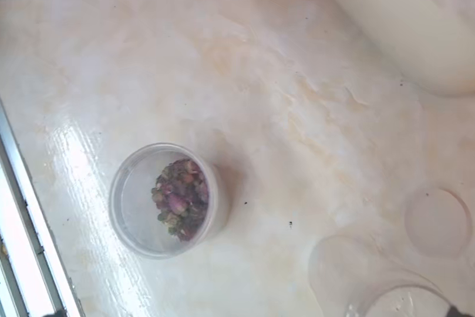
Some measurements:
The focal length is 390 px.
Prompt: Width across the loose lid located at (x=439, y=224), please.
(A) 0.061 meters (B) 0.112 meters
Response: (A) 0.061 meters

Prompt: Depth reading at the loose lid located at (x=439, y=224)?
(A) 0.351 meters (B) 0.759 meters (C) 0.162 meters
Response: (A) 0.351 meters

